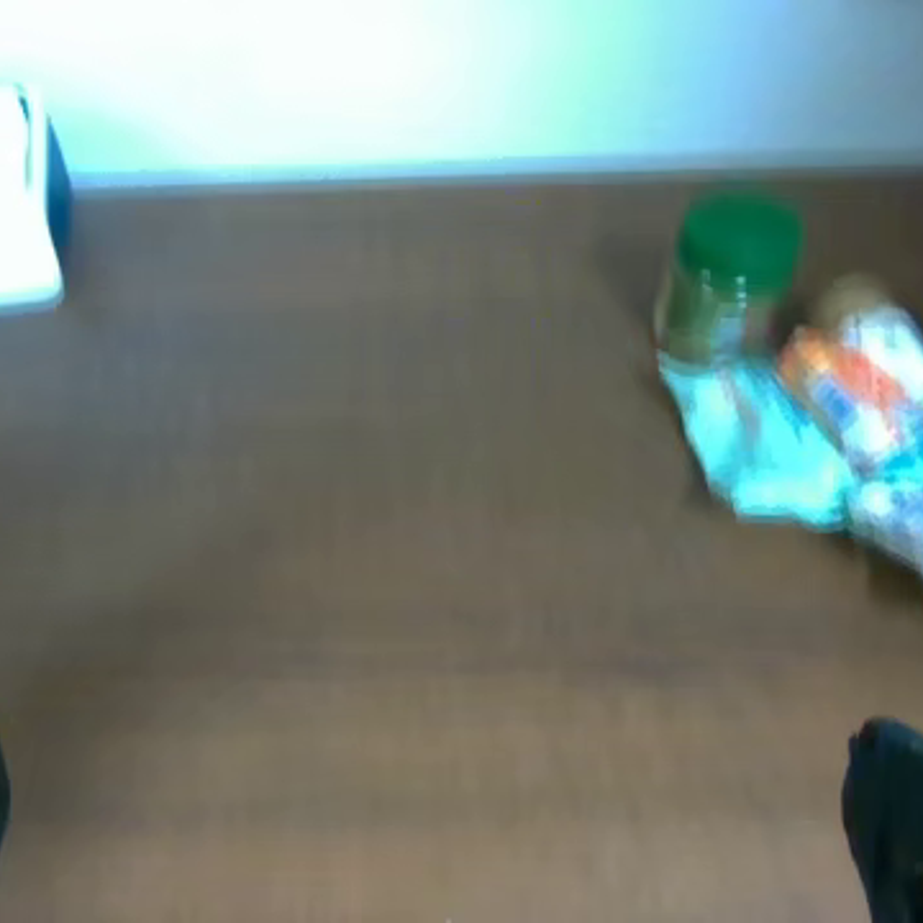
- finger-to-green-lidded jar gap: 41.7 cm
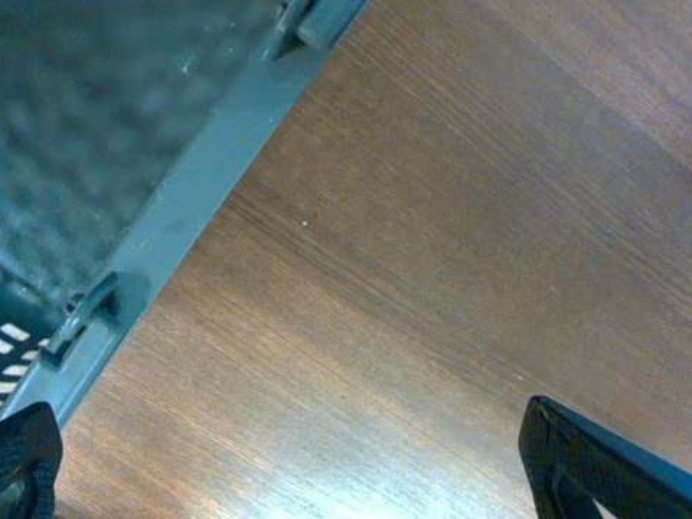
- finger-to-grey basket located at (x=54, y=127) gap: 34.6 cm
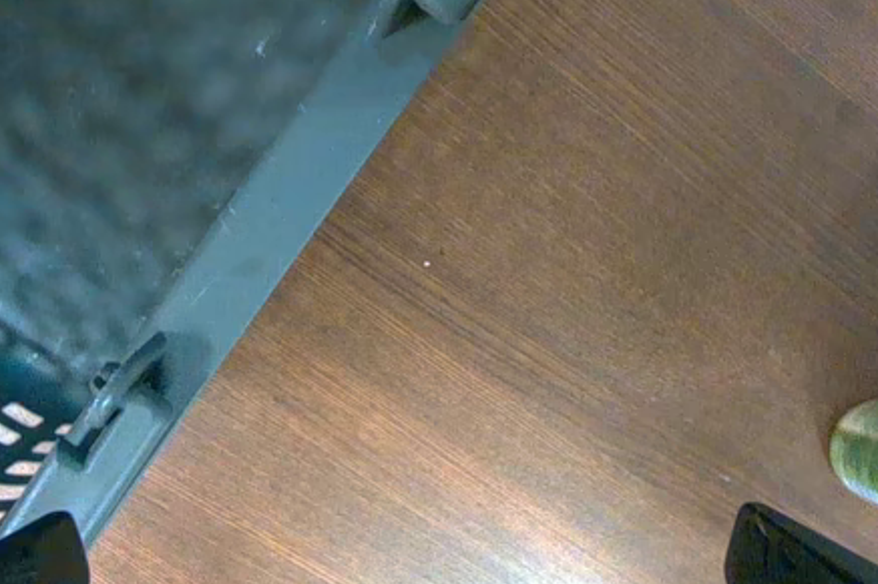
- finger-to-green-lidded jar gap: 41.6 cm
